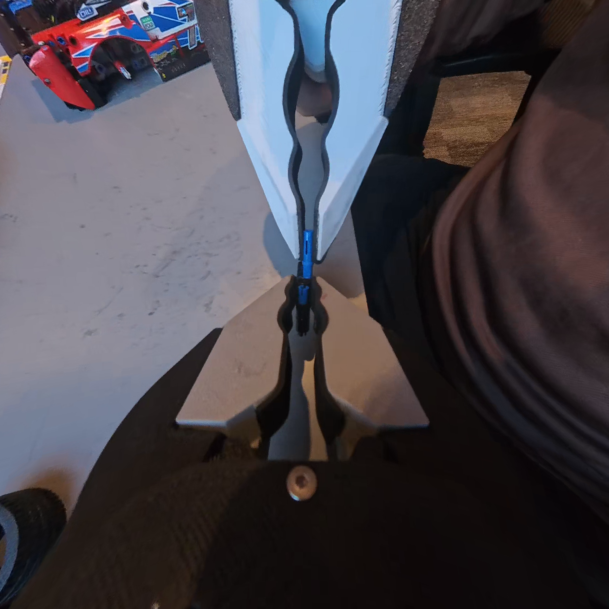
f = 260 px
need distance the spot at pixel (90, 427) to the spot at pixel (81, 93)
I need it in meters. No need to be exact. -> 0.30 meters
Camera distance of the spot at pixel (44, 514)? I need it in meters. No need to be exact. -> 0.13 meters
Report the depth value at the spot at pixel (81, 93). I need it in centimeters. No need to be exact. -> 24 centimeters
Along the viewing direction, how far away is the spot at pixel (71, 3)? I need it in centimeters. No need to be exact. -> 22 centimeters
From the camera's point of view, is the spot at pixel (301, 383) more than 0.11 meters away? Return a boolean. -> true
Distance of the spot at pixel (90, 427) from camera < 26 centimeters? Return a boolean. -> true
